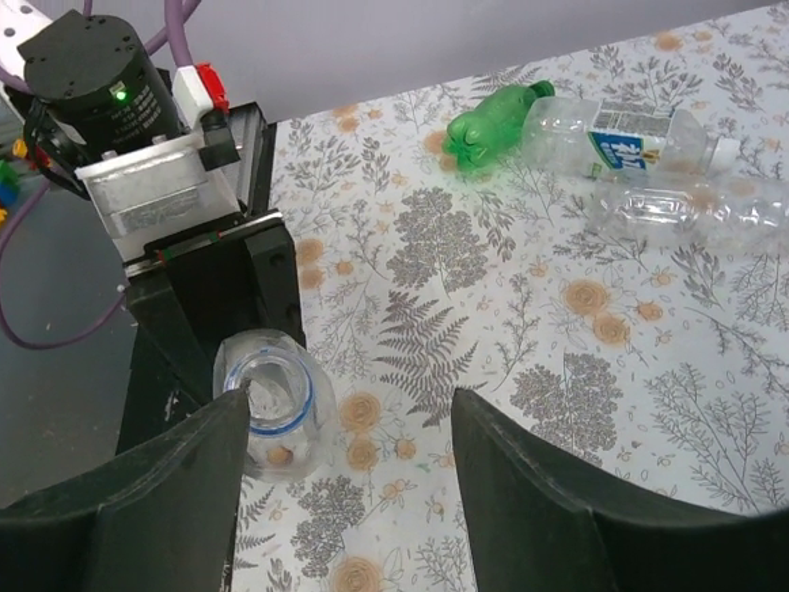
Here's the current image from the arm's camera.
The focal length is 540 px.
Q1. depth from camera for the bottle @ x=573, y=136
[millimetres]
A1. roughly 534 mm

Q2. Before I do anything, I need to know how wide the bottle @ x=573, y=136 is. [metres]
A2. roughly 0.06 m

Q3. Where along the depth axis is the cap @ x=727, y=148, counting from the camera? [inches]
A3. roughly 19 in

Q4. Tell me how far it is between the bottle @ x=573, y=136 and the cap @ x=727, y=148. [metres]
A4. roughly 0.14 m

